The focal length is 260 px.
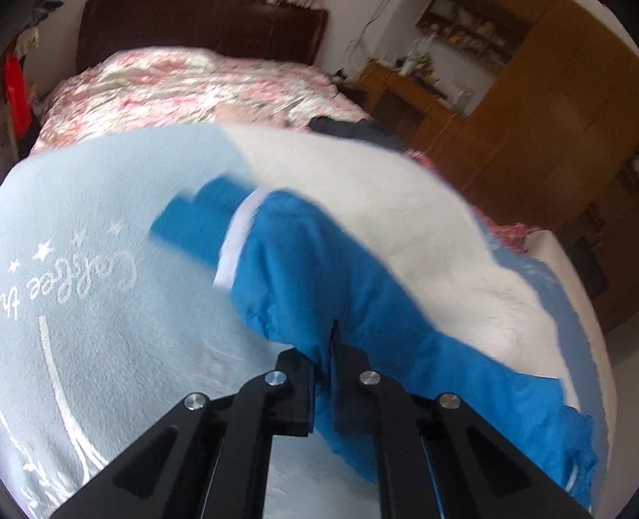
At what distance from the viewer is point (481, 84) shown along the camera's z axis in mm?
1636

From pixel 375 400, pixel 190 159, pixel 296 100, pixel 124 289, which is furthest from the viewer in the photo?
pixel 296 100

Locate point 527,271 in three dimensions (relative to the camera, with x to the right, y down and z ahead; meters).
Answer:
(0.380, 0.019, 0.358)

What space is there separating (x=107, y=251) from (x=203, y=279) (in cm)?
7.3

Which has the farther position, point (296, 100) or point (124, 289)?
point (296, 100)

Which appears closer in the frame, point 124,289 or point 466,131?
point 124,289

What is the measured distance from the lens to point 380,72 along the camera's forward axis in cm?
184.6

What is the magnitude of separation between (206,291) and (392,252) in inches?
6.59

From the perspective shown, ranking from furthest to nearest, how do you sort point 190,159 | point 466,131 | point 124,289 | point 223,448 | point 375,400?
point 466,131 > point 190,159 > point 124,289 > point 375,400 > point 223,448

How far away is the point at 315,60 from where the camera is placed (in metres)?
1.607

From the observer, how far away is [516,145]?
4.289 feet

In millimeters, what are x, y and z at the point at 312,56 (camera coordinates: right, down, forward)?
(-50, -1491, 1462)

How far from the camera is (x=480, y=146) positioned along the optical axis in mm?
1529

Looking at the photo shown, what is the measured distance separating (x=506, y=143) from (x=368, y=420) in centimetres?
207.3

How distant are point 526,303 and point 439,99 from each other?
6.659 ft

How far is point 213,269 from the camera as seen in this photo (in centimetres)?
15.4

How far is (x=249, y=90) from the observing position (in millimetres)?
1088

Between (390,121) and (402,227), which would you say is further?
(390,121)

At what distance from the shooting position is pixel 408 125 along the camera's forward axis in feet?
6.293

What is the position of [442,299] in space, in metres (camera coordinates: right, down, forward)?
(0.128, 0.040, 0.243)

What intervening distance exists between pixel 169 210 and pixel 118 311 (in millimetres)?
80

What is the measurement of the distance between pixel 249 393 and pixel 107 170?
22.4 centimetres

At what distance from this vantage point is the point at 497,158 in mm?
1457
